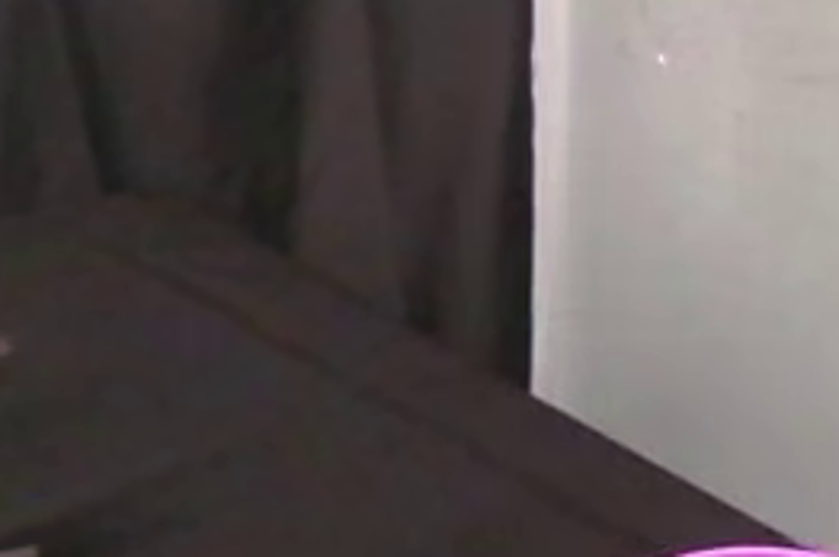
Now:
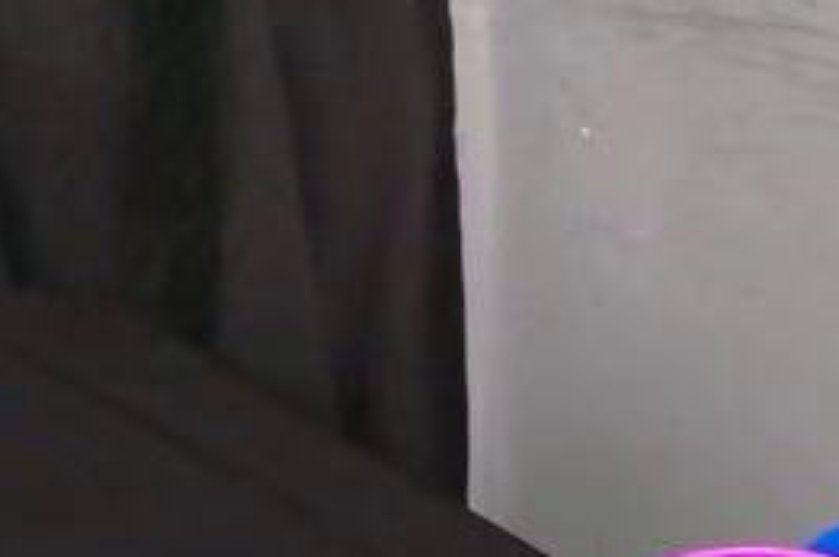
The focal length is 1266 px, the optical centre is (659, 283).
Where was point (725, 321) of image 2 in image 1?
[795, 249]
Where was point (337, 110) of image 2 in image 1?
[419, 31]
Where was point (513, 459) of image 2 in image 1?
[576, 385]
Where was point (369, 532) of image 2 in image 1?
[458, 425]
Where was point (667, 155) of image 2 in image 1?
[744, 82]
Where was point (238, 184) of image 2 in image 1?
[320, 101]
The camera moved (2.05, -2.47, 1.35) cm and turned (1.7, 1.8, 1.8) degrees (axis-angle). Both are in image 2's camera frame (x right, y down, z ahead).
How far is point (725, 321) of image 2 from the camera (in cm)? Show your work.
Same point in image 1: (795, 249)
Lens distortion: small
With the camera's turn undone = (795, 249) rotated by (-1.7, -1.8, -1.8) degrees = (754, 283)
Disparity in y = 283 − 321 = -38 px
Pixels from centre = 283 − 283 = 0 px
Depth = (focal length × move down − pixels from centre × move ahead) ÷ disparity = (1266 × (-2.47) − 0 × 1.35) ÷ (-38) = (-3127.02 − 0) ÷ (-38) = -3127.02 ÷ (-38) = 82.3 cm
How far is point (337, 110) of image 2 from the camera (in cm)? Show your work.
Same point in image 1: (419, 31)
Lens distortion: small
With the camera's turn undone = (419, 31) rotated by (-1.7, -1.8, -1.8) degrees = (372, 77)
Disparity in x = 372 − 337 = 35 px
Pixels from centre = 372 − 659 = -287 px
Depth = (focal length × move right − pixels from centre × move ahead) ÷ disparity = (1266 × 2.05 − (-287) × 1.35) ÷ 35 = (2595.3 − (-387.45)) ÷ 35 = 2982.75 ÷ 35 = 85.2 cm
